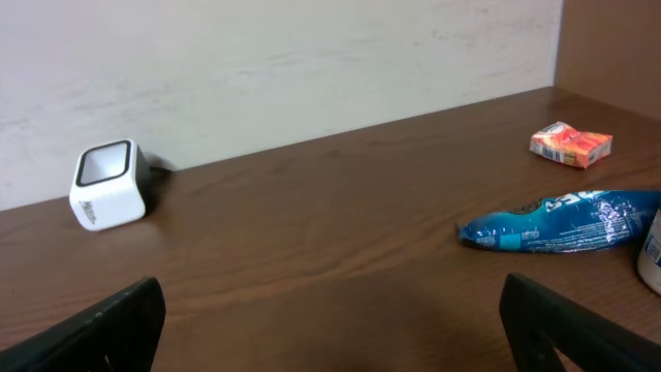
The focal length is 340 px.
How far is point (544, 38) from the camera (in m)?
0.625
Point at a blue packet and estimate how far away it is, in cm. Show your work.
Pixel: (586, 220)
Edge pixels: (558, 198), (563, 251)
Size in pixels = sqrt((563 - 558)^2 + (251 - 198)^2) = 53 px
True size ≈ 4.8 cm
Depth = focal length * true size / size in pixels = 340 * 4.8 / 53 = 30.8 cm
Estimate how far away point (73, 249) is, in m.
0.459
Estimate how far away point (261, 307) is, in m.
0.313
